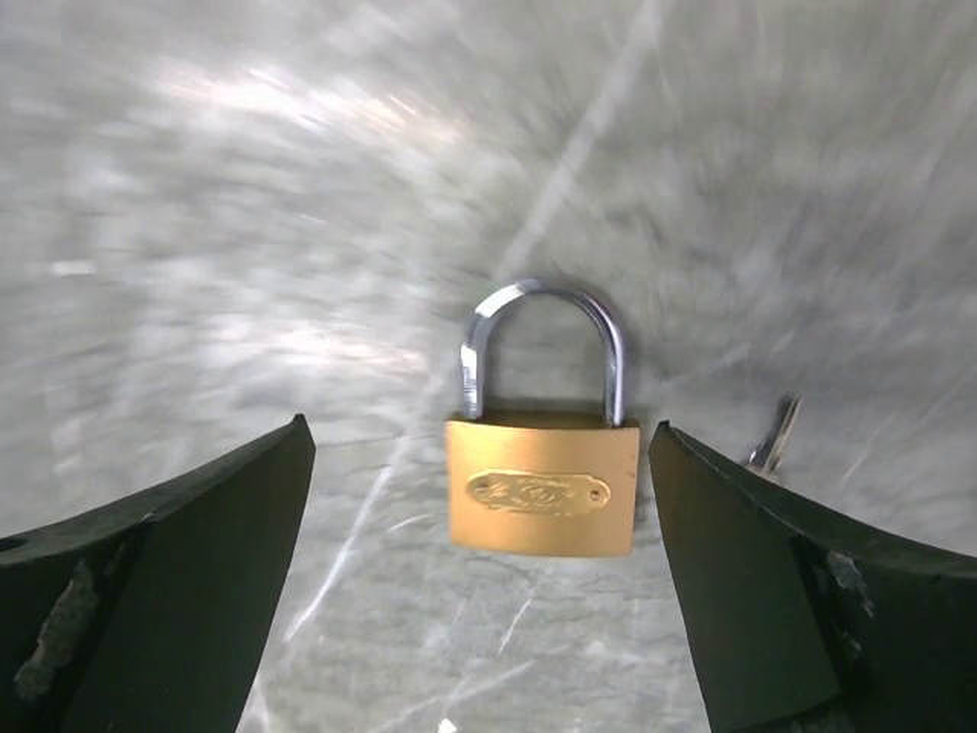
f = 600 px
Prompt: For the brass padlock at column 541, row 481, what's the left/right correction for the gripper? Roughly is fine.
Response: Approximately 20 mm to the right.

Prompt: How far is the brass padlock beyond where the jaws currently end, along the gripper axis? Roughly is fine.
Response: Around 20 mm forward.

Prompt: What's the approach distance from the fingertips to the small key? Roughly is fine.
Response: Estimated 30 mm.

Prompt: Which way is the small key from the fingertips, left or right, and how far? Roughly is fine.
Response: Close to 100 mm to the right.

